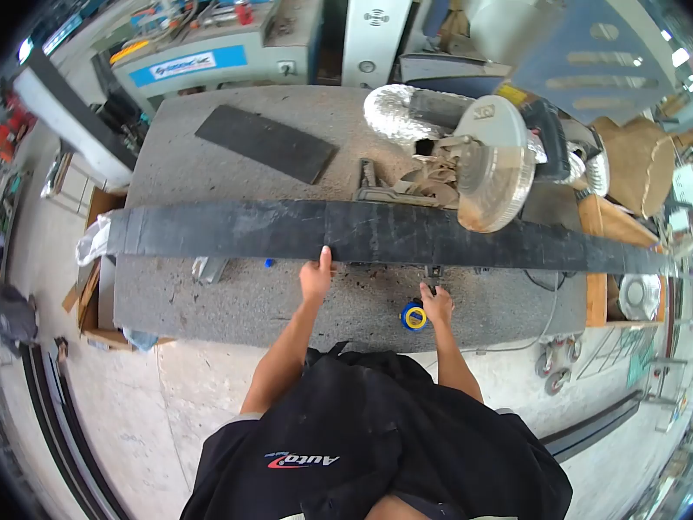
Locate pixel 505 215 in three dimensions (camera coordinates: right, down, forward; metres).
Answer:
(0.263, -0.076, 0.380)

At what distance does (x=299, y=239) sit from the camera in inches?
24.67

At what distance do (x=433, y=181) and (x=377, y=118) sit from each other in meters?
0.25

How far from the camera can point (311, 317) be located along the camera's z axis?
0.53m

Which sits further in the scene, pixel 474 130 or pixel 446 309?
pixel 446 309

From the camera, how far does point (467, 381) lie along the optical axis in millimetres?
472

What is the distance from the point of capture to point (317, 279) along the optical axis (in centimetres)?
57.8

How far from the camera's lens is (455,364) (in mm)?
505

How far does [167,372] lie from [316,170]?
1.54 metres

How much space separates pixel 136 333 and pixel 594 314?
6.711 feet

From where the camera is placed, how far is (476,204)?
0.45m

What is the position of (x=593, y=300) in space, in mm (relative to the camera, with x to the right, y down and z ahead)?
(1061, 167, 759)

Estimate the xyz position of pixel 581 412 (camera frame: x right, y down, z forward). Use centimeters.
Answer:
(217.8, 142.8, 141.3)

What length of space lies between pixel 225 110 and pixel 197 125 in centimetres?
11.7

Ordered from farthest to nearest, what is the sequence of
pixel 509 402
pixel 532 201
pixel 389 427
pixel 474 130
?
pixel 509 402, pixel 532 201, pixel 474 130, pixel 389 427

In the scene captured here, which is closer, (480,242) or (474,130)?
(474,130)

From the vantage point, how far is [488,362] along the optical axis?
4.861 feet

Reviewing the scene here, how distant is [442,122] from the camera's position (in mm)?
539

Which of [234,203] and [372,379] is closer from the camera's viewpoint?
[372,379]

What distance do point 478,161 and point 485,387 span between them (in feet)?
5.32

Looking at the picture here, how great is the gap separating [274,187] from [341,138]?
26.4cm

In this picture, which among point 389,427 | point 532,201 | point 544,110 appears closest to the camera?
point 389,427

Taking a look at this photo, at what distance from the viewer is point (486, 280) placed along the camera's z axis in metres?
0.76
